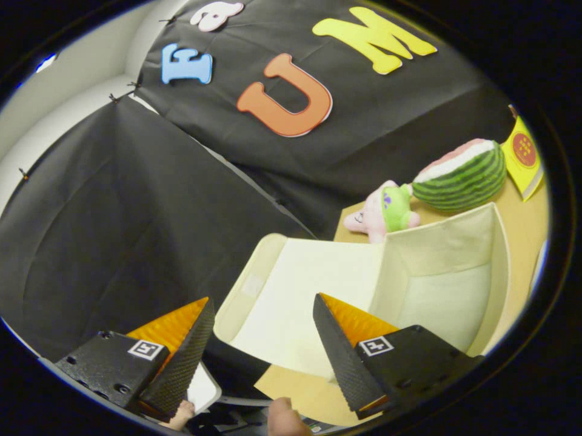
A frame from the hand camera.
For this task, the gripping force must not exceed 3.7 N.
Q1. Please report the distance between the lens and point (x=212, y=123).
A1. 71.1 centimeters

Q2. Of the two, the pink plush toy at (x=383, y=212) and point (x=352, y=327), which one is farther back?
A2. the pink plush toy at (x=383, y=212)

Q3. Given 30 centimeters, is point (x=117, y=120) nearer the camera than that? Write 1 for yes and 0 for no.
A3. 0

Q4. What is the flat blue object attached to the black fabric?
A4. A letter F

Q5. Point (x=234, y=106) and point (x=194, y=125): how much farther off is the second one?
A5. 10.5 centimeters

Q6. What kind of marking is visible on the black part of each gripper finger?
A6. Each finger bears a square black-and-white marker.

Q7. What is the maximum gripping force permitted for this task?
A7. The maximum permitted gripping force is 3.7 N.

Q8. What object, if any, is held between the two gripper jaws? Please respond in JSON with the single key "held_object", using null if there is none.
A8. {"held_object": null}

